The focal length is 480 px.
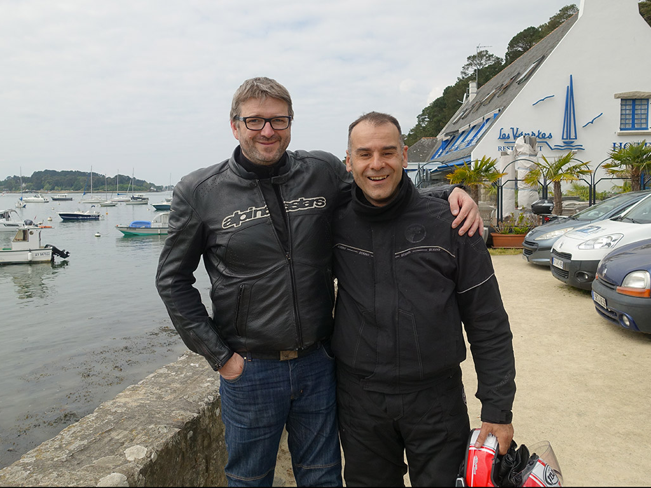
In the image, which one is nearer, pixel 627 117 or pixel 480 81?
pixel 627 117

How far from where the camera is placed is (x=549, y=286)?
9128 millimetres

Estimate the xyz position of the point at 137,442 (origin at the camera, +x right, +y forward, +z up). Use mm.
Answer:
(-929, 2356, -981)

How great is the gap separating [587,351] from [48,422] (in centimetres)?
931

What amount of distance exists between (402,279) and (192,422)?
4.80 ft

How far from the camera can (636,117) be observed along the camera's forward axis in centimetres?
2560

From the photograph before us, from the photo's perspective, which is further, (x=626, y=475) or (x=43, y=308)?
(x=43, y=308)

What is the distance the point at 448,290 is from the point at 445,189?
62 centimetres

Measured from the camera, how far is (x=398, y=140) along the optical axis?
90.2 inches

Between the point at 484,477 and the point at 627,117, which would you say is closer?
the point at 484,477

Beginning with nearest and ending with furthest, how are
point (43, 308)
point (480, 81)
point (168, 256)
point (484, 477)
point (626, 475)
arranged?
point (484, 477) → point (168, 256) → point (626, 475) → point (43, 308) → point (480, 81)

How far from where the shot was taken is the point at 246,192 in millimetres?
2366

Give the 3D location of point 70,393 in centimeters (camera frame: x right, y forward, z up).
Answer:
(-561, 1041, -329)

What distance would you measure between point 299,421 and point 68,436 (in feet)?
3.98

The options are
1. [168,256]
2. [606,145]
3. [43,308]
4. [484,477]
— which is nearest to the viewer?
[484,477]

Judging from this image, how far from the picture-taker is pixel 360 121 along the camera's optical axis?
91.1 inches

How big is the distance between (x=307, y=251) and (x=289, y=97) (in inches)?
31.1

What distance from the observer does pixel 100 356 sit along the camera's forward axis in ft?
42.4

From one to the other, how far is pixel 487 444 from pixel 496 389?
0.23 metres

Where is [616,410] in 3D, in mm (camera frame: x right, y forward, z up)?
(2405, 4118, -1379)

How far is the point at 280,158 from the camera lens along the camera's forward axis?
7.96 feet

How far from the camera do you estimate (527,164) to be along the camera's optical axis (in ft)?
59.6

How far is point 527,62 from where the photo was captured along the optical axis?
29.7 meters
